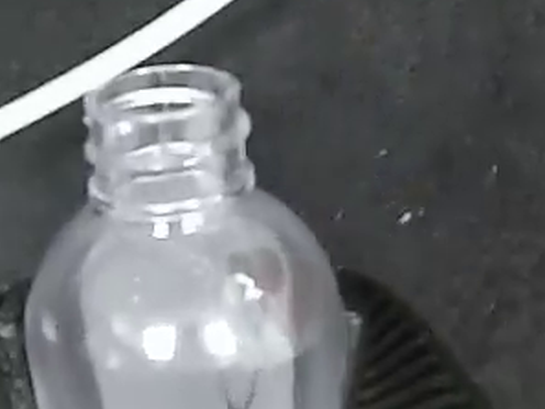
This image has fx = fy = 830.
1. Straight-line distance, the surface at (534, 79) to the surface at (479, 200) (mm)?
My estimate is 20 mm.
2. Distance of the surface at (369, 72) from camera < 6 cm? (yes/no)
no
